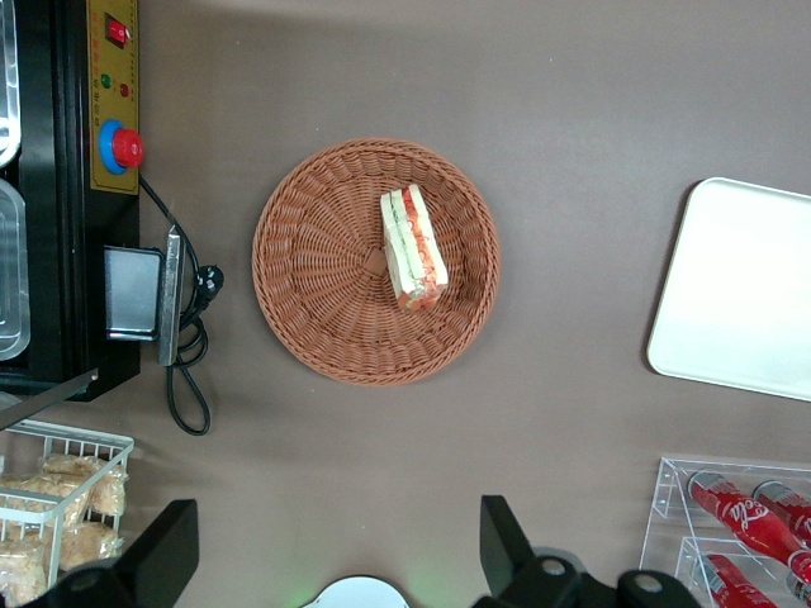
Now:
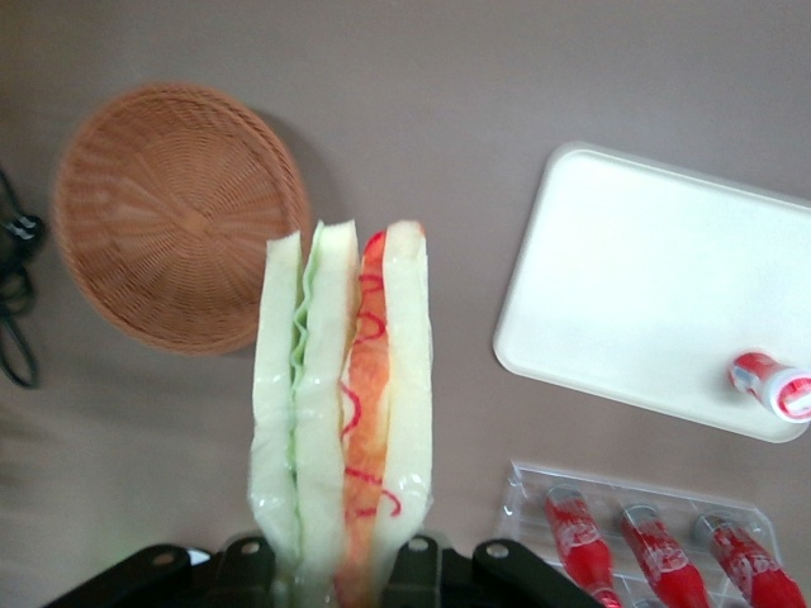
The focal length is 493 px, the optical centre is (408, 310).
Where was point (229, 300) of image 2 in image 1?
[409, 333]
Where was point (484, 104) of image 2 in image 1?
[630, 144]
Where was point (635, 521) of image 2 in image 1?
[776, 496]
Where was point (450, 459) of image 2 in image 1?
[606, 459]
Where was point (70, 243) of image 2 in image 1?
[265, 289]
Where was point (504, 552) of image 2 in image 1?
on the gripper
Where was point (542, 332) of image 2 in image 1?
[685, 336]
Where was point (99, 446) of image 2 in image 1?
[268, 485]
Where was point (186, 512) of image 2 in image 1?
[355, 540]
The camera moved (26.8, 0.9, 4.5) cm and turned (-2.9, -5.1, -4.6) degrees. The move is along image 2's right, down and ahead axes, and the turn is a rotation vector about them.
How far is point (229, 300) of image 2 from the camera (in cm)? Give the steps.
Match in image 1: (409, 333)
Lens distortion: small
With the camera's turn undone = (409, 333) rotated by (2.9, 5.1, 4.6) degrees = (452, 310)
Shift in x = 452 − 229 = 223 px
Pixels from centre = 452 − 408 = 44 px
Depth = (focal length × move right − pixels from centre × move ahead) ÷ shift = (493 × 26.8 − 44 × 4.5) ÷ 223 = (13212.4 − 198) ÷ 223 = 13014.4 ÷ 223 = 58.4 cm
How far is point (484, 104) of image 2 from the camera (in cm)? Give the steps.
Match in image 1: (630, 144)
Lens distortion: small
With the camera's turn undone = (630, 144) rotated by (2.9, 5.1, 4.6) degrees = (705, 129)
Shift in x = 705 − 484 = 221 px
Pixels from centre = 705 − 408 = 297 px
Depth = (focal length × move right − pixels from centre × move ahead) ÷ shift = (493 × 26.8 − 297 × 4.5) ÷ 221 = (13212.4 − 1336.5) ÷ 221 = 11875.9 ÷ 221 = 53.7 cm
